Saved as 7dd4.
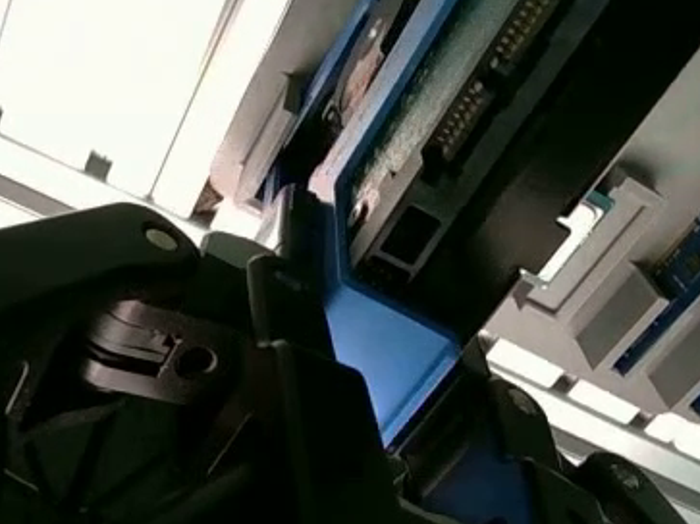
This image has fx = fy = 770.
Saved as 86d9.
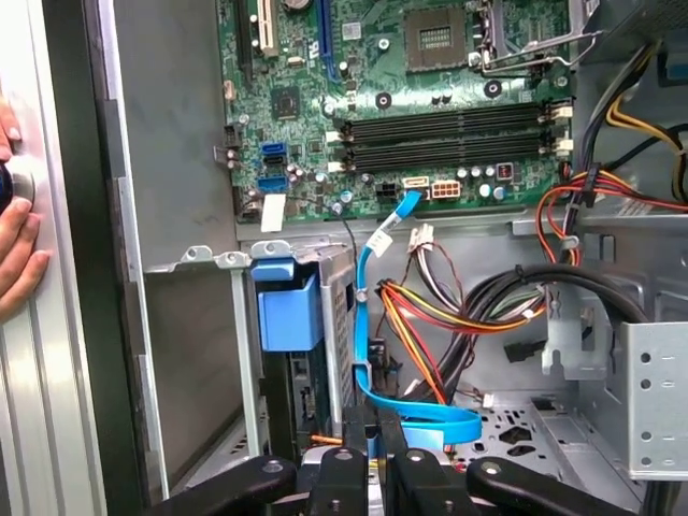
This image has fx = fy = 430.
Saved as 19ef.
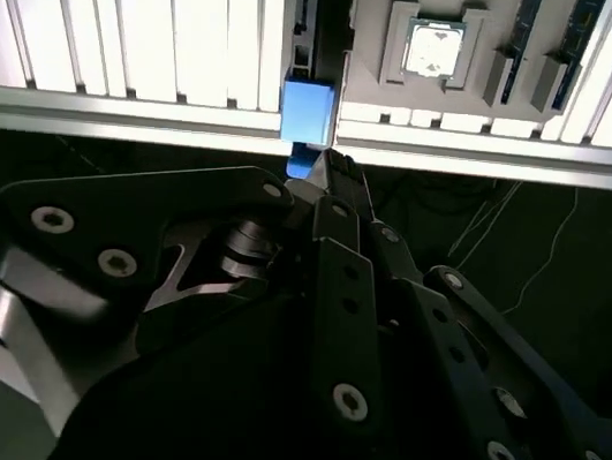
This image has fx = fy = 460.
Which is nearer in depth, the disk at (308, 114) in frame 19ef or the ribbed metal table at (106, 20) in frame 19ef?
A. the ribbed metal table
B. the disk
B.
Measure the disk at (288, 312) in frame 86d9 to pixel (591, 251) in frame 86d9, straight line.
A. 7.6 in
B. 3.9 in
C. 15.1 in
A.
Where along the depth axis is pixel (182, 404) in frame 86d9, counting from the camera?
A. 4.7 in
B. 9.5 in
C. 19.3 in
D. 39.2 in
B.
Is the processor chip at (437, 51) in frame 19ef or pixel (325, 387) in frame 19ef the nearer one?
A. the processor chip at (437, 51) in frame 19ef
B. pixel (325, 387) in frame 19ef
B.
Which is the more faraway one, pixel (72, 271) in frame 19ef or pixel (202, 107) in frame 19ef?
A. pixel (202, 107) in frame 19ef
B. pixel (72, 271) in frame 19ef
A.
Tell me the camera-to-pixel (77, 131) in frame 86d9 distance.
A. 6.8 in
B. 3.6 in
A.
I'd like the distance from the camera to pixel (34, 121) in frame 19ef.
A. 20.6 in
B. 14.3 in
B.
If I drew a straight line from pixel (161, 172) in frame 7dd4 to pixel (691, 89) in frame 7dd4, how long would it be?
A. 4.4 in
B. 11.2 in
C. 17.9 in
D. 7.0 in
D.
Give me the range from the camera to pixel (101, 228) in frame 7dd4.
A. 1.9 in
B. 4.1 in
B.
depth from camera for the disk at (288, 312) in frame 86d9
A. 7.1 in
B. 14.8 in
A.
